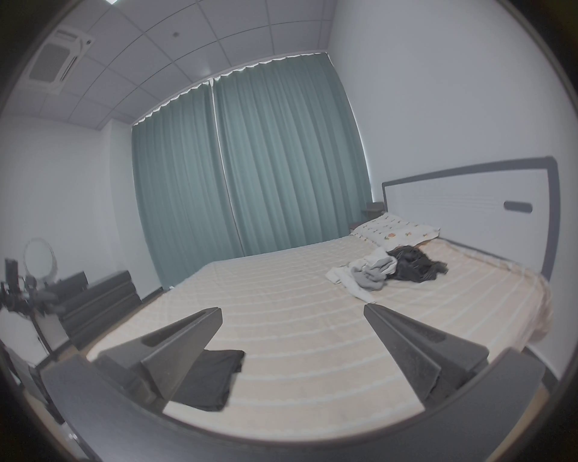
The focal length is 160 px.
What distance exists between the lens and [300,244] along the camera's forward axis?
6.133 feet

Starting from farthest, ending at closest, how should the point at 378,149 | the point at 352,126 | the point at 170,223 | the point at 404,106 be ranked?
the point at 170,223 > the point at 352,126 > the point at 378,149 > the point at 404,106

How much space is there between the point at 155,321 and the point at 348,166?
2194 mm

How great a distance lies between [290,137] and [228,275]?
1611mm

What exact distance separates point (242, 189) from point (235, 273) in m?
1.041

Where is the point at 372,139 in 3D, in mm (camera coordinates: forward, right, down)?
(1381, 879, -968)

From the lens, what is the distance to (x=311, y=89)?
1527mm

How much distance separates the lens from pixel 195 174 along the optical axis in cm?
176.3

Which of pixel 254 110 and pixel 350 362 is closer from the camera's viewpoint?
pixel 350 362

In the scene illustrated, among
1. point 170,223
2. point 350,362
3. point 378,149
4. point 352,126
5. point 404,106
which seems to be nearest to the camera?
point 350,362

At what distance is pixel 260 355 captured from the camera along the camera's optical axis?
0.400m

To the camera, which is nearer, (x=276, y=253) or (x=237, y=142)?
(x=276, y=253)

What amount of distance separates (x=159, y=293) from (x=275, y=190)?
242.7cm

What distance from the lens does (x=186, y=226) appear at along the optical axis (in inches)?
73.99

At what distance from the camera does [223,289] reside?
36.02 inches

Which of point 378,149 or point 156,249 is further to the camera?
point 156,249

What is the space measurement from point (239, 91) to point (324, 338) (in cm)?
256.4

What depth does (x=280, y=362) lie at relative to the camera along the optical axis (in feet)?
1.198

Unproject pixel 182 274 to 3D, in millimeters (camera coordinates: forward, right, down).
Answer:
(2013, -1585, 635)

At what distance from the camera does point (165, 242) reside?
1.932 meters

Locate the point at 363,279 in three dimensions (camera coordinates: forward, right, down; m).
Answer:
(0.606, 0.314, 0.201)

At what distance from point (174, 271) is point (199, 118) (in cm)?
221.8

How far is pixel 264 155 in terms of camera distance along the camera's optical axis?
171.2 cm
